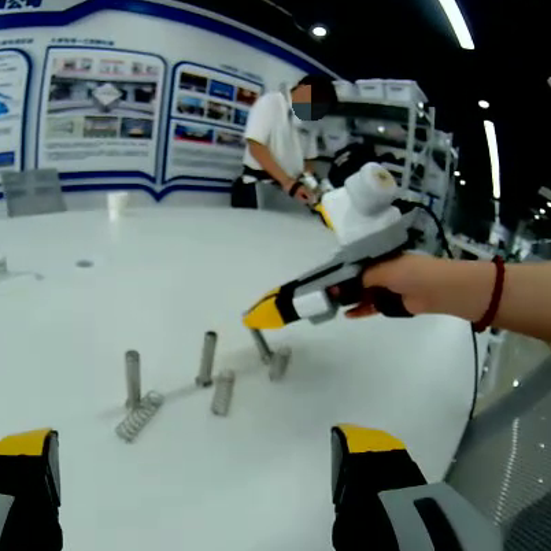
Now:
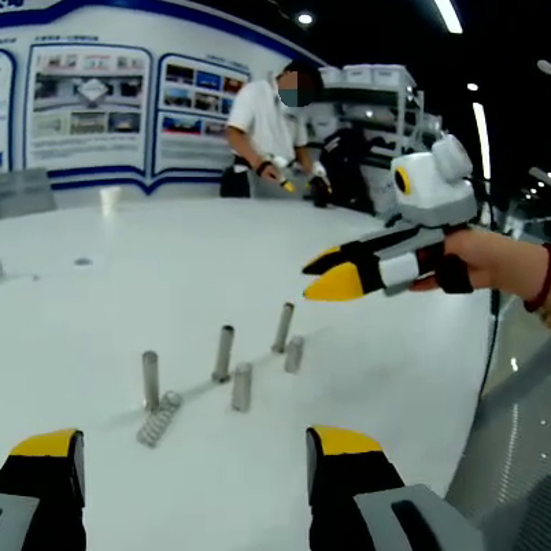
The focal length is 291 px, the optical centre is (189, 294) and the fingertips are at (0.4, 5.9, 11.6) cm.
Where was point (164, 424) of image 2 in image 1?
[143, 421]
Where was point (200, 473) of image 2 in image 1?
[175, 471]
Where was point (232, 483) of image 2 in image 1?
[206, 482]
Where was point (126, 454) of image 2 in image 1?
[107, 448]
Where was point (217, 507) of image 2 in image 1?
[189, 505]
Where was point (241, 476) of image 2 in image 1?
[216, 476]
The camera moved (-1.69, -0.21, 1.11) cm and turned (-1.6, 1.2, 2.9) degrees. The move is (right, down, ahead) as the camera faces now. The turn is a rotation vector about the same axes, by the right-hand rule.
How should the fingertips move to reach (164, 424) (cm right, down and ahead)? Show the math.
Match in image 1: (143, 421)
Lens distortion: too large to triangulate
Depth by eye ≈ 21.6 cm
Right of the camera ≈ -2.0 cm
Down from the camera ≈ 10.4 cm
From the fingertips = (right, down, depth) − fingertips = (-2.0, 10.4, 21.6) − (0.4, 5.9, 11.6) = (-2.4, 4.5, 10.0) cm
Is that point where the fingertips would close? no
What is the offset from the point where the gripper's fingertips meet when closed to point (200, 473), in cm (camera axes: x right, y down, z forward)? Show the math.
Match in image 1: (175, 471)
Lens distortion: too large to triangulate
Depth by eye ≈ 17.8 cm
Right of the camera ≈ 0.8 cm
Down from the camera ≈ 12.7 cm
From the fingertips = (right, down, depth) − fingertips = (0.8, 12.7, 17.8) − (0.4, 5.9, 11.6) = (0.4, 6.8, 6.2) cm
Is that point where the fingertips would close? no
